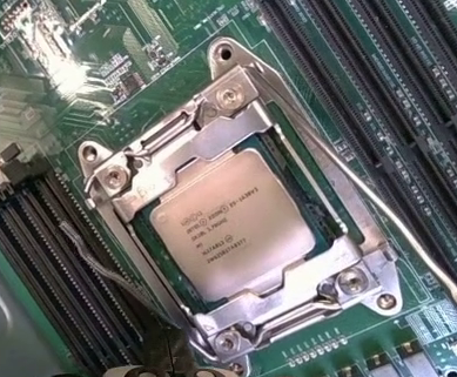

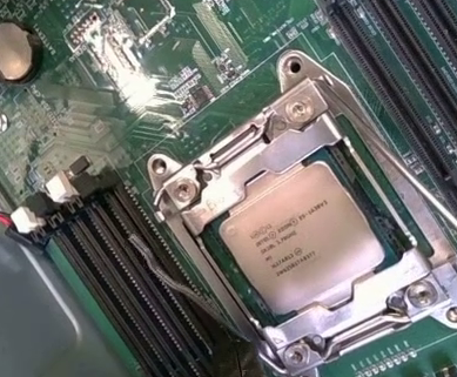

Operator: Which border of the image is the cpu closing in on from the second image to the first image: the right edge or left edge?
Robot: Left edge
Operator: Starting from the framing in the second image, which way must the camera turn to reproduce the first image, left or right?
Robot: Right
